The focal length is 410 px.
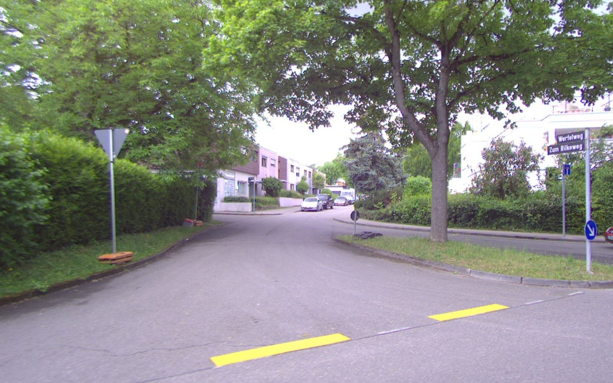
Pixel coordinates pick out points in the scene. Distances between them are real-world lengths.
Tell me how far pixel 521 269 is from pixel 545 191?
13.1 m

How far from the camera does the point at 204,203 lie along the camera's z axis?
78.1 feet

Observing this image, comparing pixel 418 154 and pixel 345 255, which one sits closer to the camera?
pixel 345 255

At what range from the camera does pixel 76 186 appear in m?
9.33

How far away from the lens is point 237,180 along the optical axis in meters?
42.2

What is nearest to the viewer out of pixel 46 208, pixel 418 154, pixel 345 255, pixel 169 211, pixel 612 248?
pixel 46 208

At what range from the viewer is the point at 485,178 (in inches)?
880

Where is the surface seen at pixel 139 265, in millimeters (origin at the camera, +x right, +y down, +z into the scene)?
(-3884, 1649, 9579)

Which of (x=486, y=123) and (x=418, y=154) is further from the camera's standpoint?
(x=418, y=154)

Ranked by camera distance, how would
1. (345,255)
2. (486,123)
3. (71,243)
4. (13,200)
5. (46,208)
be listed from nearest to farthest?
(13,200)
(46,208)
(71,243)
(345,255)
(486,123)

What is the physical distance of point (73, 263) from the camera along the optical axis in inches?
330

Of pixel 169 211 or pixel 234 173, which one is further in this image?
pixel 234 173

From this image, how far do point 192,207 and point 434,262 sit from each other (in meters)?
14.6

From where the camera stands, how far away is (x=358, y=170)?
27990 mm

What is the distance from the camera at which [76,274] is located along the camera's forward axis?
25.5ft

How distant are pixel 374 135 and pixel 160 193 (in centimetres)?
1746

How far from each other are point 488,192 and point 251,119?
1362cm

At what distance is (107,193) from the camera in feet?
36.7

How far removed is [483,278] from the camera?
792 centimetres

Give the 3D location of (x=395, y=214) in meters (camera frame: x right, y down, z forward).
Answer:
(5.24, 1.30, 23.86)

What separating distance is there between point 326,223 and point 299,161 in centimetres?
4459

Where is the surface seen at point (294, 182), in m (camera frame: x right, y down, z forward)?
(-1.84, -1.35, 62.99)

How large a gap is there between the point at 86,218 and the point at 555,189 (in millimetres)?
19230
